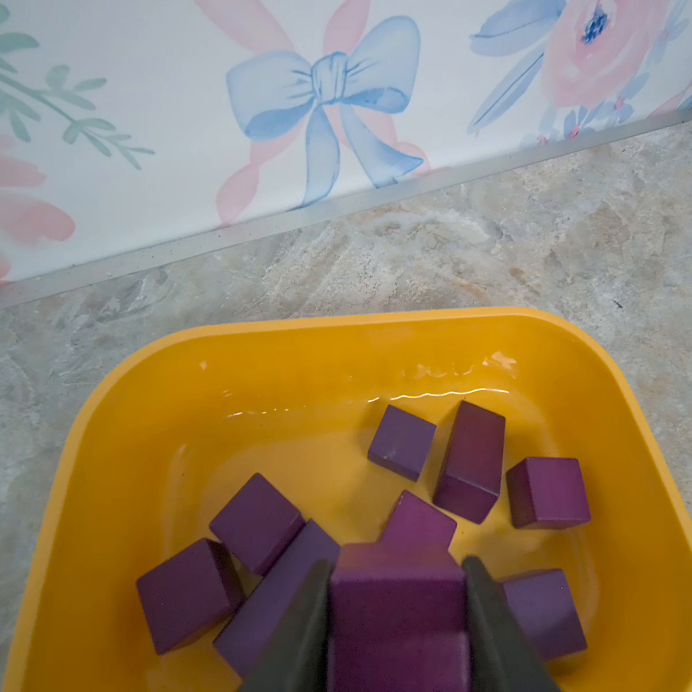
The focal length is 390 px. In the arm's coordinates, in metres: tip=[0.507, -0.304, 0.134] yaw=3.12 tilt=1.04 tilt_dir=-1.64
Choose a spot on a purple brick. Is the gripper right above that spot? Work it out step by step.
Purple brick: at (398, 594)
Spot straight below the gripper: (398, 570)
Offset right in the picture: about -0.002 m
Offset up in the picture: about -0.006 m
Picture right, in the arm's axes = (cos(yaw), sin(yaw)) = (cos(3.12), sin(3.12)) = (-1.000, 0.022)
Picture up, in the arm's axes = (-sin(yaw), cos(yaw)) = (-0.022, -1.000)
Move = offset right * picture right + offset up * picture up = -0.002 * (-1.000, 0.022) + (-0.006) * (-0.022, -1.000) = (0.002, 0.006) m
New position = tip + move = (0.507, -0.304) + (0.002, 0.006) = (0.509, -0.298) m
Length of the move = sqrt(0.002^2 + 0.006^2) = 0.006 m
Lined up (within 0.02 m)? 0.006 < 0.02, so yes
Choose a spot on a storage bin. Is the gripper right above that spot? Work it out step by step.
Storage bin: at (104, 455)
Spot straight below the gripper: (398, 570)
Offset right in the picture: about -0.117 m
Offset up in the picture: about 0.043 m
Picture right, in the arm's axes = (cos(yaw), sin(yaw)) = (cos(3.12), sin(3.12)) = (-1.000, 0.022)
Picture up, in the arm's axes = (-sin(yaw), cos(yaw)) = (-0.022, -1.000)
Move = offset right * picture right + offset up * picture up = -0.117 * (-1.000, 0.022) + 0.043 * (-0.022, -1.000) = (0.116, -0.046) m
New position = tip + move = (0.507, -0.304) + (0.116, -0.046) = (0.623, -0.350) m
Length of the move = sqrt(0.116^2 + (-0.046)^2) = 0.125 m
Lined up (within 0.02 m)? 0.125 >= 0.02, so no
